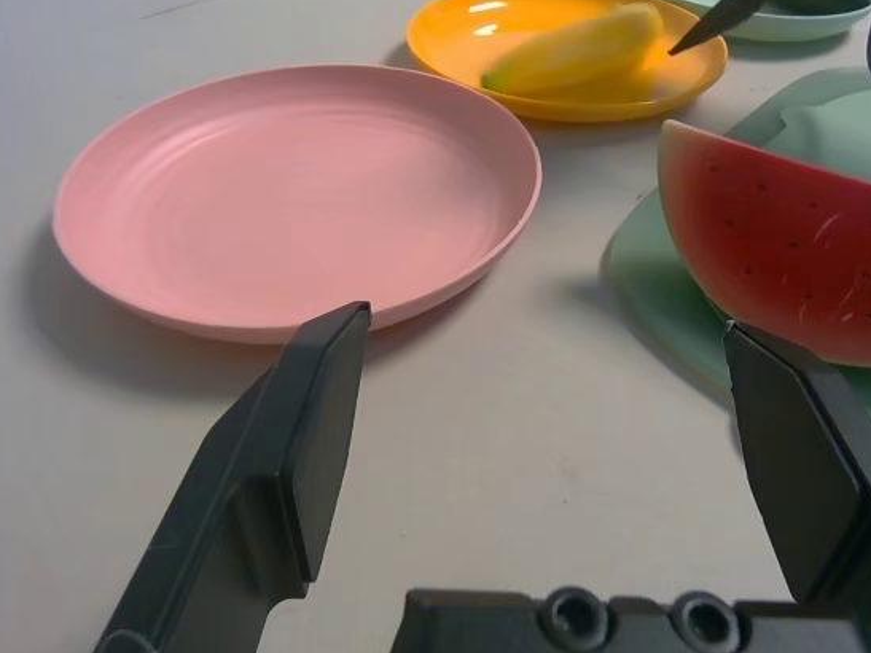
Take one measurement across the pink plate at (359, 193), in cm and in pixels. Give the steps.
Physical size ≈ 19.2 cm
Edge pixels: (55, 238), (539, 167)
Apparent size = √((539 − 55)² + (238 − 167)²) = 489 px
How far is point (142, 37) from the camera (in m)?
0.427
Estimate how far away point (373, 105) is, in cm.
33.8
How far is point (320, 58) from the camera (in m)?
0.408
